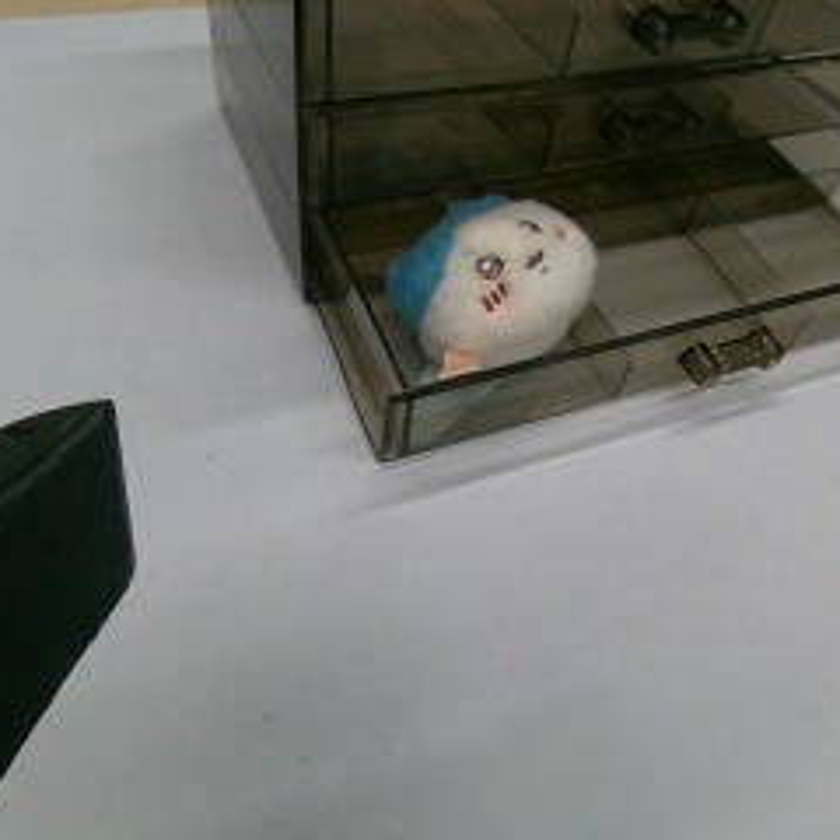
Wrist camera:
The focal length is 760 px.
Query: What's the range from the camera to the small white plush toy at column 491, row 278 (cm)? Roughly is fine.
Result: Approx. 21 centimetres
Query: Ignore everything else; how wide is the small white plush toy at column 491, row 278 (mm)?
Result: Approx. 59 millimetres
